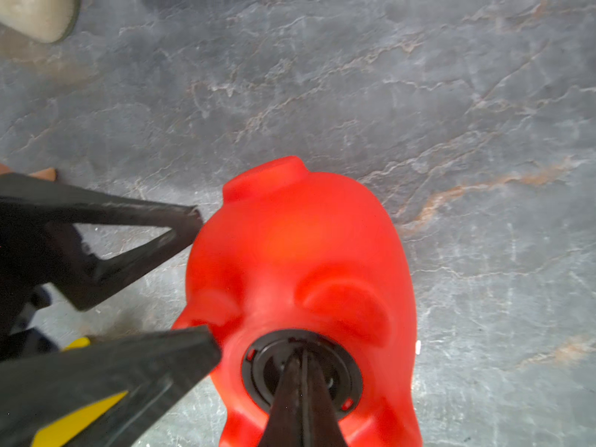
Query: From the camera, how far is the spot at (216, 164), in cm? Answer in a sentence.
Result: Seen from the camera, the spot at (216, 164) lies at a depth of 19.4 cm.
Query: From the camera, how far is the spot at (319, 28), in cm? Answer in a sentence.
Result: Seen from the camera, the spot at (319, 28) lies at a depth of 16.9 cm.
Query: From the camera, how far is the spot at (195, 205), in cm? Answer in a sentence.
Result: Seen from the camera, the spot at (195, 205) lies at a depth of 20.1 cm.
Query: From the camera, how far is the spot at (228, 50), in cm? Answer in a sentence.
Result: Seen from the camera, the spot at (228, 50) lies at a depth of 18.5 cm.
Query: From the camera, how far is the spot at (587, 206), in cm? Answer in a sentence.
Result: Seen from the camera, the spot at (587, 206) lies at a depth of 14.2 cm.
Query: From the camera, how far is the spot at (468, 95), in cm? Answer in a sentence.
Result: Seen from the camera, the spot at (468, 95) lies at a depth of 15.1 cm.
